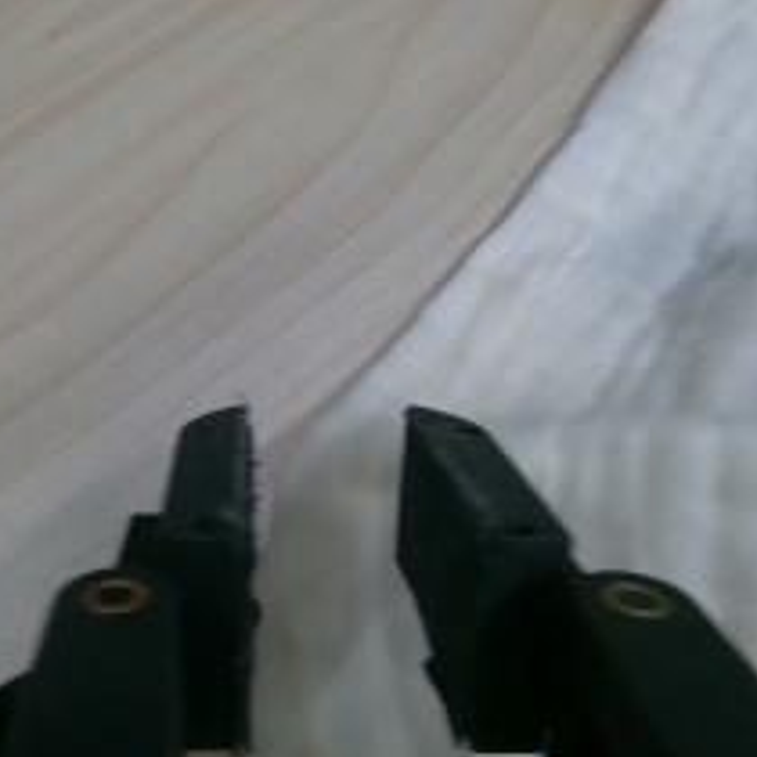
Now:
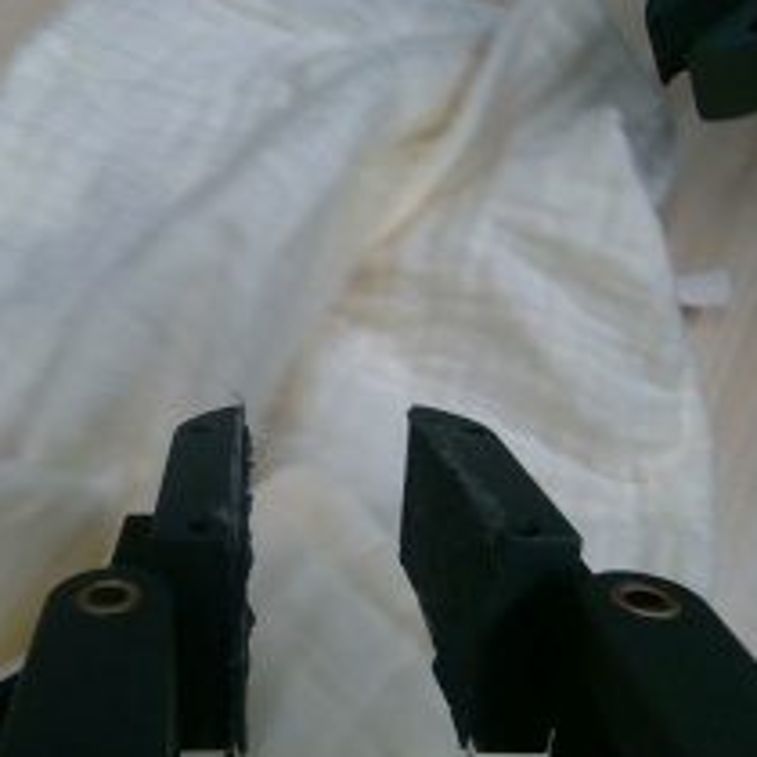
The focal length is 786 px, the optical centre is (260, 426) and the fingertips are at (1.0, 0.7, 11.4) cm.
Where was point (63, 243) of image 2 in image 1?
[743, 230]
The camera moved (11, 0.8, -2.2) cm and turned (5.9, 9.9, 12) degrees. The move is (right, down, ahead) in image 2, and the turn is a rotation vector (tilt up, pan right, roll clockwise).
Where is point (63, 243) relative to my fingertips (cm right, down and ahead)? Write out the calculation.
In image 1: (743, 230)
Lens distortion: small
With the camera's turn undone = (743, 230) rotated by (-5.9, -9.9, -12) degrees = (528, 253)
Disparity in x = 528 - 63 = 465 px
Pixels from centre = 528 - 260 = 268 px
Depth = (focal length * move right - pixels from centre * move ahead) / disparity = (786 * 11 - 268 * (-2.2)) / 465 = (8646 - (-589.6)) / 465 = 9235.6 / 465 = 19.9 cm
Right of the camera = (x - centre x) * depth / focal length = (63 - 260) * 19.9 / 786 = -5.0 cm
Down from the camera = (y - centre y) * depth / focal length = (243 - 426) * 19.9 / 786 = -4.6 cm
Offset = (right, down, depth) - fingertips = (-5.0, -4.6, 19.9) - (1.0, 0.7, 11.4) = (-6.0, -5.3, 8.5) cm
Between the fingers? no
